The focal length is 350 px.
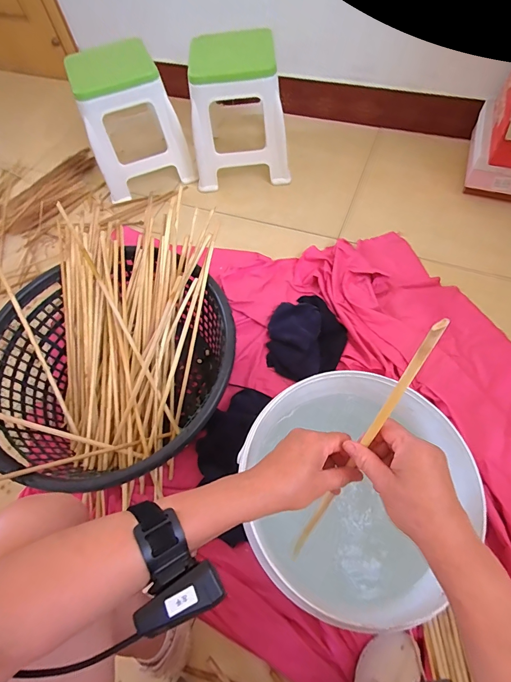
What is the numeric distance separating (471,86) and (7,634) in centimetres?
156.9

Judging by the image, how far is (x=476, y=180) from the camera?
3.357ft

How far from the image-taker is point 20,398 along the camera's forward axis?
0.723 metres

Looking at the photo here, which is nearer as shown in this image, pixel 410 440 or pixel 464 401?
pixel 410 440

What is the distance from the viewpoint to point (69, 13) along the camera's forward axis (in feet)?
4.510

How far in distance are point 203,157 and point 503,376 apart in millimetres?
1026

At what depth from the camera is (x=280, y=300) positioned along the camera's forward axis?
949 millimetres

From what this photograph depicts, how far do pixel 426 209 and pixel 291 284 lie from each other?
1.749ft

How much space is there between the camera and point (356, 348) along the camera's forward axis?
831 mm

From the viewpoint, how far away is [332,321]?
86.9 centimetres

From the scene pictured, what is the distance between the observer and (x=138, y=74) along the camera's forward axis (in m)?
1.120

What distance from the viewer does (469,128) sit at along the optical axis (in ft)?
3.778

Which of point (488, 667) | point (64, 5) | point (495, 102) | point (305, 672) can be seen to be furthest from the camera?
point (64, 5)

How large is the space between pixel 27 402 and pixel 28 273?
52.3 centimetres

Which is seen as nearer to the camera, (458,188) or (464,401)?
(464,401)

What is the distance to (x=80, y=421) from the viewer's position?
2.431 feet

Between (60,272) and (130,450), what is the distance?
1.373ft

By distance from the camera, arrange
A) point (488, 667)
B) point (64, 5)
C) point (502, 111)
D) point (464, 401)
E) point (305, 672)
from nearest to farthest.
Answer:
point (488, 667) → point (305, 672) → point (464, 401) → point (502, 111) → point (64, 5)

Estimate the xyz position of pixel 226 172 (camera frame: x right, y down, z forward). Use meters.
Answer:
(-0.095, -0.557, 1.152)

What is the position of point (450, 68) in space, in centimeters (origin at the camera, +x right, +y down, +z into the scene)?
(62.3, -86.9, 110.6)

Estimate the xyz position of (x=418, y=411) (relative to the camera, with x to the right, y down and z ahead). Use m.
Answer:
(0.232, 0.099, 0.492)

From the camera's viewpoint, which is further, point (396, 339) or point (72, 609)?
point (396, 339)

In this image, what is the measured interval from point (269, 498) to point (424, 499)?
5.29 inches
